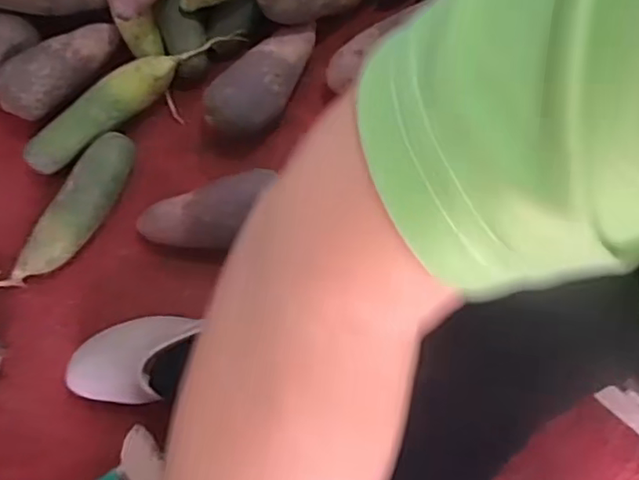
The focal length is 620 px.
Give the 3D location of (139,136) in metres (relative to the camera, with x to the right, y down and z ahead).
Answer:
(-0.223, -0.129, 0.774)

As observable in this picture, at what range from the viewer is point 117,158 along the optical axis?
0.747 meters

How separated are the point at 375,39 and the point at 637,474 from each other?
567mm

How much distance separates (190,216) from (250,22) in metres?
0.263

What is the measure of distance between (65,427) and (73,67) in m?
0.418

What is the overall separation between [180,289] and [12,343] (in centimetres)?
20.0

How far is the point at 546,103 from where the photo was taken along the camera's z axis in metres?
0.127

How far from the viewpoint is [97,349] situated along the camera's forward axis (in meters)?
0.693

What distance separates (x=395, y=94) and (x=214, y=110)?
0.609m

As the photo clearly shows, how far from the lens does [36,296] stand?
756mm

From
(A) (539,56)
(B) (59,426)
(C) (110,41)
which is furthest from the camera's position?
(C) (110,41)

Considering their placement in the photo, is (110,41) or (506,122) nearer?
(506,122)

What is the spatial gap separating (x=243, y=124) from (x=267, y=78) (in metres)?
0.061

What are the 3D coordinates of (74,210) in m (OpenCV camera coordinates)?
(-0.279, -0.035, 0.724)

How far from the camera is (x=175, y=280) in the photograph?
748 millimetres

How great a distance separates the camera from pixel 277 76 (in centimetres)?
72.9

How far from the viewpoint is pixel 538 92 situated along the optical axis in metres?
0.127

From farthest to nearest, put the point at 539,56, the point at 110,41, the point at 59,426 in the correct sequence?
the point at 110,41, the point at 59,426, the point at 539,56

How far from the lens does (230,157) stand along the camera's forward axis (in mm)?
784

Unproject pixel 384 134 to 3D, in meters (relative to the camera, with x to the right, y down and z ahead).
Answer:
(0.015, -0.025, 0.142)

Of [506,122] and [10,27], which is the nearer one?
[506,122]

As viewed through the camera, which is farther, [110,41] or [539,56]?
[110,41]

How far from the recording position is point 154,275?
75.3 centimetres
